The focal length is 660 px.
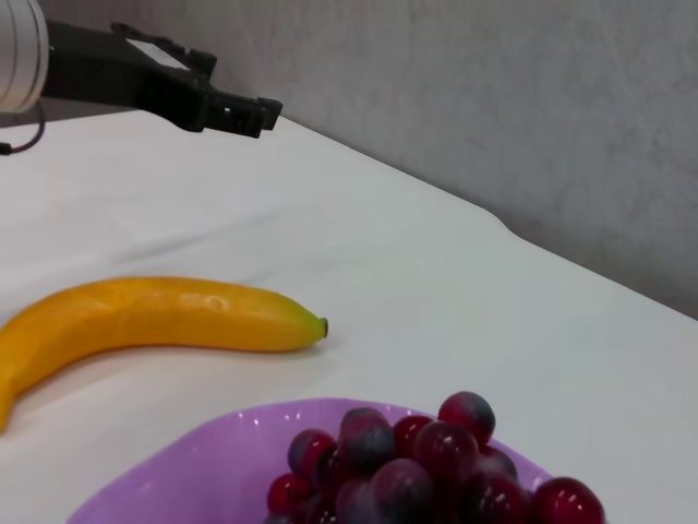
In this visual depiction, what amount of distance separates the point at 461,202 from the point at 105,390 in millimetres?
409

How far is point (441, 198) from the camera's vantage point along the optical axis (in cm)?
66.3

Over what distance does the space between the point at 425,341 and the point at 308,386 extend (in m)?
0.097

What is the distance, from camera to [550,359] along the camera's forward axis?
446 mm

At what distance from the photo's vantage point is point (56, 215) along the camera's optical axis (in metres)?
0.512

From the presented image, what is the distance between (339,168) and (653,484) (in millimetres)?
439

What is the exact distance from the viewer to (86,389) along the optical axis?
0.355 m

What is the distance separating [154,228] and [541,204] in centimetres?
34.8

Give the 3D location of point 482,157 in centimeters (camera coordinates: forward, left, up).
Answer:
(64.9, -12.4, 10.4)

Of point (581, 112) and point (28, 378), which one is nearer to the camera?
point (28, 378)

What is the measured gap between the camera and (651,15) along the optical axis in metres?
0.509

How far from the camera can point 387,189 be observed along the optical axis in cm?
66.3

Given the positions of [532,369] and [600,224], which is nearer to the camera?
[532,369]

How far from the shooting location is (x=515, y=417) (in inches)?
15.32

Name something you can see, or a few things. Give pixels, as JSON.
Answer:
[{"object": "grapes", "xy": [414, 471]}]

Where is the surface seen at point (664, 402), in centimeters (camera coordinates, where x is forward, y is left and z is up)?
(42.5, -19.6, -8.8)

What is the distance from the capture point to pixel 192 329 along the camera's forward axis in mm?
387

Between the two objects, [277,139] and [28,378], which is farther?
[277,139]
